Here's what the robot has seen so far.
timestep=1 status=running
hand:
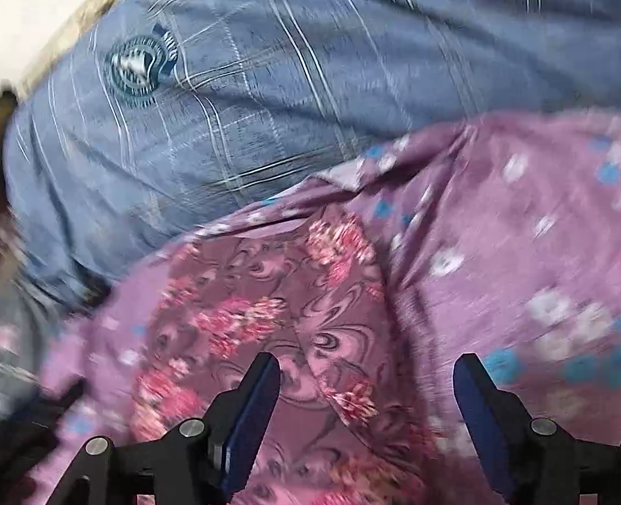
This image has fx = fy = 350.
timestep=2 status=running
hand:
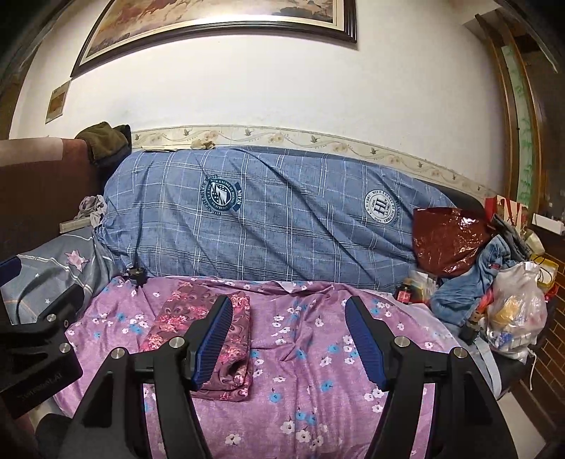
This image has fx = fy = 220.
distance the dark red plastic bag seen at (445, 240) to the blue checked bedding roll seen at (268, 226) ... 24.0 in
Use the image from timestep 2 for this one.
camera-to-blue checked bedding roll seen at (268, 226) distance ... 26.7 in
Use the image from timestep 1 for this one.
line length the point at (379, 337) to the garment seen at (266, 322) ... 3.1 in
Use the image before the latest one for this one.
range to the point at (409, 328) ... 8.4 in
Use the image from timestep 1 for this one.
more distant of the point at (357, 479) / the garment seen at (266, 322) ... the garment seen at (266, 322)
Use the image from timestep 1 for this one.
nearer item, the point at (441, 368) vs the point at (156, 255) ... the point at (441, 368)
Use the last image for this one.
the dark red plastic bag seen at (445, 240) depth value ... 23.9 in
